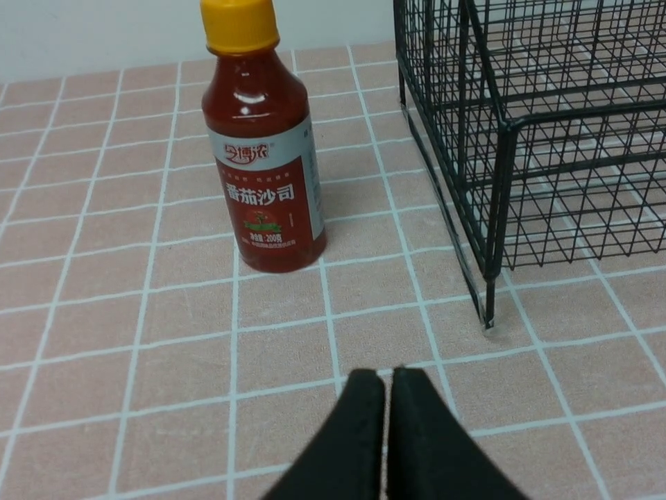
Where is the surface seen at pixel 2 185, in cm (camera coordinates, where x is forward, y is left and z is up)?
(43.9, 22.1, 4.3)

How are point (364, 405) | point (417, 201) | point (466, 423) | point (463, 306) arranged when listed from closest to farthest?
1. point (364, 405)
2. point (466, 423)
3. point (463, 306)
4. point (417, 201)

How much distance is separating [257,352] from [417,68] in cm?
21.9

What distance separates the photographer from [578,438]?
0.848 feet

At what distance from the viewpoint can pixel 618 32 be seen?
0.54 metres

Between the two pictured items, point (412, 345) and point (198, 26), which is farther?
point (198, 26)

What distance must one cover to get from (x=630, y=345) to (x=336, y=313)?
0.476ft

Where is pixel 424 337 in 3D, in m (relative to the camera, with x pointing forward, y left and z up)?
(0.308, -0.045, -0.044)

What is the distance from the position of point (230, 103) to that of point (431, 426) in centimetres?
22.5

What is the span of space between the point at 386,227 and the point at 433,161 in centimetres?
7.5

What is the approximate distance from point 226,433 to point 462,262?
15.4cm

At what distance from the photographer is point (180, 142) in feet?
1.53

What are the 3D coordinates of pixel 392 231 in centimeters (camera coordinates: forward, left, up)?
(37.2, -3.5, 1.1)

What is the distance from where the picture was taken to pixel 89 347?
12.67 inches

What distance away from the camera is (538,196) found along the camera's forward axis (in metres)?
0.38

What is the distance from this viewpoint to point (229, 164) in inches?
12.05

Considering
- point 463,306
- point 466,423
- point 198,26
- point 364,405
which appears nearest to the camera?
point 364,405

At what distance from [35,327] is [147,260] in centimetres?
6.7

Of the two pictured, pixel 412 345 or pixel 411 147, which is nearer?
pixel 412 345

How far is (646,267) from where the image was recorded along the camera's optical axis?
332 millimetres

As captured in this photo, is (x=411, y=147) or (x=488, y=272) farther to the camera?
(x=411, y=147)

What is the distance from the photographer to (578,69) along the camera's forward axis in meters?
0.48

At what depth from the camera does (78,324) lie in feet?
1.10
